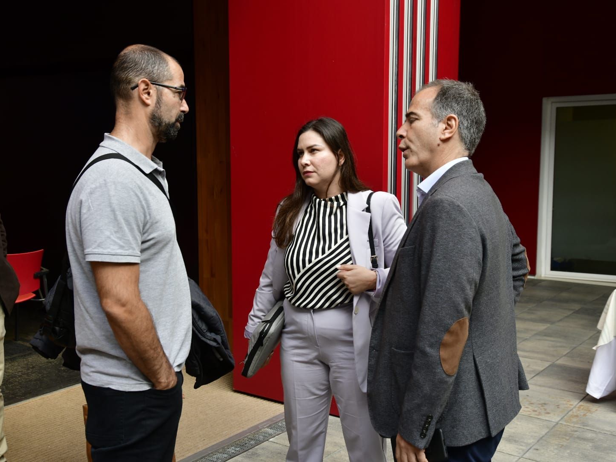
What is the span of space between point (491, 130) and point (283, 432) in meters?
6.81

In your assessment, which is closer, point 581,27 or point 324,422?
point 324,422

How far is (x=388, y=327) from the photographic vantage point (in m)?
1.61

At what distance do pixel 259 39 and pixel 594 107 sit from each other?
630 cm

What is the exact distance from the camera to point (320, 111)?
3.49 m

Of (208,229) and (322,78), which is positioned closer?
(322,78)

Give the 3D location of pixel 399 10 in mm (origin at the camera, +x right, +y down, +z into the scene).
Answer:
(485, -1170, 3263)

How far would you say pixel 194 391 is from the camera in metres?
4.09

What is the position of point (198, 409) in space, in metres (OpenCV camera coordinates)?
(-0.67, 1.10, 3.77)

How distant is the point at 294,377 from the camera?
2371mm

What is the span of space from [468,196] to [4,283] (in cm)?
220

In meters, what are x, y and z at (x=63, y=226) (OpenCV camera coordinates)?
(-3.32, -0.06, 8.38)

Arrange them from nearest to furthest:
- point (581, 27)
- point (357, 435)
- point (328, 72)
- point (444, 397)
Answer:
1. point (444, 397)
2. point (357, 435)
3. point (328, 72)
4. point (581, 27)

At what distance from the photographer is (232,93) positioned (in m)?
3.81

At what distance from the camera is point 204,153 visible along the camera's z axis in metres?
4.43

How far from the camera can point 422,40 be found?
3.44m

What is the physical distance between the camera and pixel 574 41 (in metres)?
8.22

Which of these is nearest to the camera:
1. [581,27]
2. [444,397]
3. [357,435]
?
[444,397]

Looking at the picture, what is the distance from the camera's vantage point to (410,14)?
3325 mm

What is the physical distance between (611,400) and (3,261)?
3664 mm

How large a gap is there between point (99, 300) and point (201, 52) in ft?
10.4

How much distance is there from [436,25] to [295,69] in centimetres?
85

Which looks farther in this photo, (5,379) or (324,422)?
(5,379)
